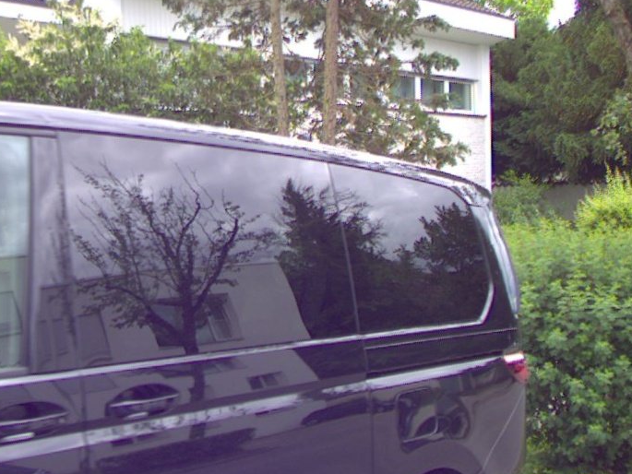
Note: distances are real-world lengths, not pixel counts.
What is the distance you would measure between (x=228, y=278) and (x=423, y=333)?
0.75 meters

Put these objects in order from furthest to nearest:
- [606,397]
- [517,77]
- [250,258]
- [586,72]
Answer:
[517,77], [586,72], [606,397], [250,258]

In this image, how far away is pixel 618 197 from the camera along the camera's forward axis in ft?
50.8

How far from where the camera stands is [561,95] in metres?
22.6

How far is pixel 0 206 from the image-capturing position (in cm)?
228

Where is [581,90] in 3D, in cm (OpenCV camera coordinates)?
(576, -312, 2224)

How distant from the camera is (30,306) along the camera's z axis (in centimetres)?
214

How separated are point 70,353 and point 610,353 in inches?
135

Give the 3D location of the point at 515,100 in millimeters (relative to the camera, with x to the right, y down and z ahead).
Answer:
(5473, -3711, 27983)

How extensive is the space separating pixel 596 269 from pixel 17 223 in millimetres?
4567

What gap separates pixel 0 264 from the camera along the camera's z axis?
2041mm

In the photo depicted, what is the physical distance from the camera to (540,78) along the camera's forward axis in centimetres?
2407

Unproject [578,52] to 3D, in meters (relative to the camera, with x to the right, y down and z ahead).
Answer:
(6.44, -4.50, 25.24)

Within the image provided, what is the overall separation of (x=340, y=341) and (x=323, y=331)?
0.22ft

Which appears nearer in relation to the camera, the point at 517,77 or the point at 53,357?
the point at 53,357

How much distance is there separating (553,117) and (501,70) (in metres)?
1.81

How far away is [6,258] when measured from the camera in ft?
6.55

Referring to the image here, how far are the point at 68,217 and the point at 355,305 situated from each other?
1354 millimetres

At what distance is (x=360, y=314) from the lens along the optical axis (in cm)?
317

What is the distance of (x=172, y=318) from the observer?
3.21 metres

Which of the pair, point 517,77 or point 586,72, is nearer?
point 586,72

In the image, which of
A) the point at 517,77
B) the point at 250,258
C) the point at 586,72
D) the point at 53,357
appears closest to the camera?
the point at 250,258

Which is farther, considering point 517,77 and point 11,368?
point 517,77
